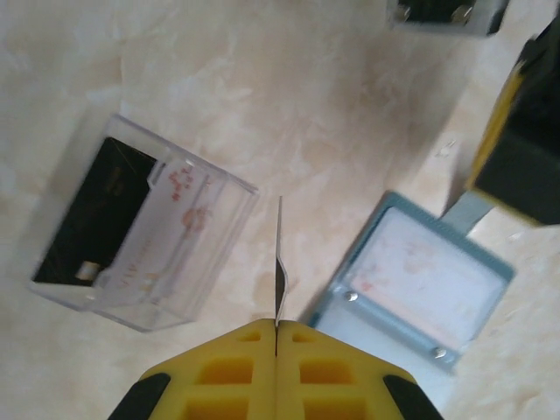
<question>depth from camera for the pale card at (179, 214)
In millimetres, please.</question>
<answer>Close to 209 millimetres.</answer>
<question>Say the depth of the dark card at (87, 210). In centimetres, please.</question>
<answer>Maybe 18 centimetres.</answer>
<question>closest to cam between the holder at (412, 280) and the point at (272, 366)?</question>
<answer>The point at (272, 366) is closer.</answer>
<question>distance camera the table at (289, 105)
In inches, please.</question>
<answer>9 inches, roughly.</answer>
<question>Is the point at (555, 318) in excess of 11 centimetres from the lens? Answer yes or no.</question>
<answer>Yes.</answer>
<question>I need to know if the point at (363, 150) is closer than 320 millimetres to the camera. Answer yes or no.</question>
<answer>Yes.</answer>
